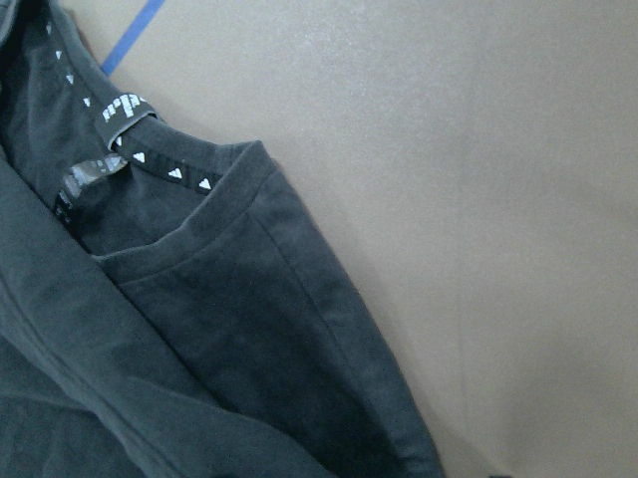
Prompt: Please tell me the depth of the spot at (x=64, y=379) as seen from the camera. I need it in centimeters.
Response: Around 18.6cm.

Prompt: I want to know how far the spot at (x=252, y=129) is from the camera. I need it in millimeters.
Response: I'd estimate 205mm.

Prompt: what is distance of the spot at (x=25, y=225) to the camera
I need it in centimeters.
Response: Around 21.6cm.

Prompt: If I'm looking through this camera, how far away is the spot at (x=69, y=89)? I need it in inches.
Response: Depth: 9.8in.

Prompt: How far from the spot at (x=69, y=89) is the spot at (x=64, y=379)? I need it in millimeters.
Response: It comes to 156mm.

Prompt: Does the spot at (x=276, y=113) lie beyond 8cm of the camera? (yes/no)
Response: yes

